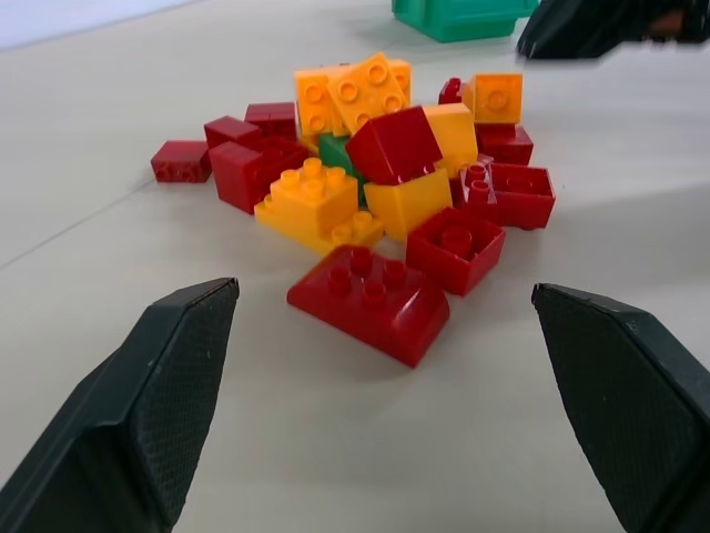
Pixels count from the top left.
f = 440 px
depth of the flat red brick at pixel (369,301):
14.9 centimeters
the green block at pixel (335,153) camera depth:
21.1 centimeters
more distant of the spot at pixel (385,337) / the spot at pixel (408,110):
the spot at pixel (408,110)
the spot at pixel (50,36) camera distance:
50.0 centimeters
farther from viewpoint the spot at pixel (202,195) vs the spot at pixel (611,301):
the spot at pixel (202,195)
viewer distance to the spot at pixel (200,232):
21.4 centimeters
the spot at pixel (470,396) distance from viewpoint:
14.1 centimeters
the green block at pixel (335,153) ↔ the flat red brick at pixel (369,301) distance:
9.2 centimeters
